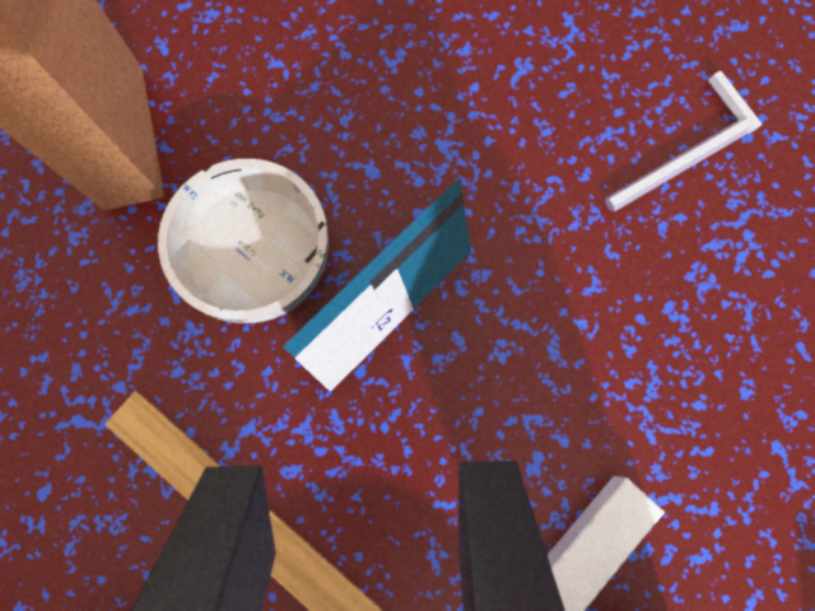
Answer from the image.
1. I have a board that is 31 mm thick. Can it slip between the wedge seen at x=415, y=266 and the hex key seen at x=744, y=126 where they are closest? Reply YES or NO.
YES
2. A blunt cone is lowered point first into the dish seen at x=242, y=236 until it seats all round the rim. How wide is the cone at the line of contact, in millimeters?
58 mm
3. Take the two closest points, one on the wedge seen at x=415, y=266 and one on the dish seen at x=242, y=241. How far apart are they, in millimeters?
18 mm
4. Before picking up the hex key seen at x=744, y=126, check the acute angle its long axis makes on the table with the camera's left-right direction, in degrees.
31°
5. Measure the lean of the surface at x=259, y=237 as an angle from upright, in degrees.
90°
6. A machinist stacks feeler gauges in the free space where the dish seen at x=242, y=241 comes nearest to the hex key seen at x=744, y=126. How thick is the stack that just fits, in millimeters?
118 mm
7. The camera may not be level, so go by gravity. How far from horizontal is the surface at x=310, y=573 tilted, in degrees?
0°
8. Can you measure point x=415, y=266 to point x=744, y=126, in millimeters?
159 mm
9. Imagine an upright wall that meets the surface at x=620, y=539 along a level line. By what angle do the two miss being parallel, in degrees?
90°
